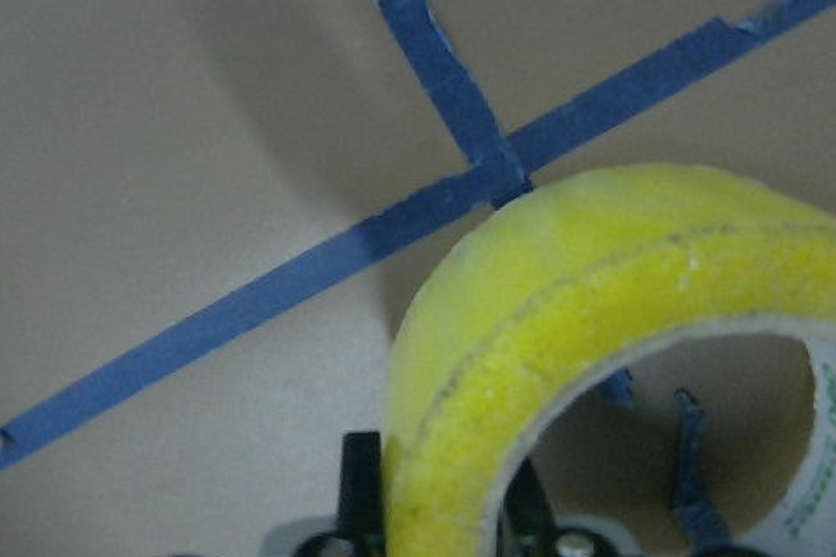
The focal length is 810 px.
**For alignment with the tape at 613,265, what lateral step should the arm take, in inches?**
Estimate: 0.9 inches right.

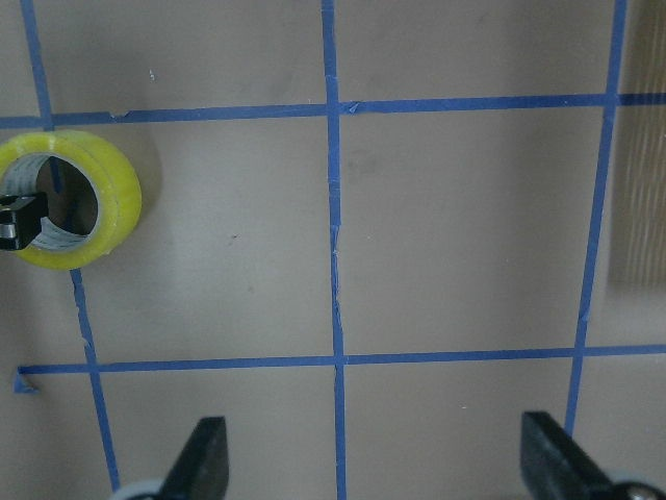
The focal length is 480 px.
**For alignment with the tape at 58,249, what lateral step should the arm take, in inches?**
Estimate: 9.8 inches left.

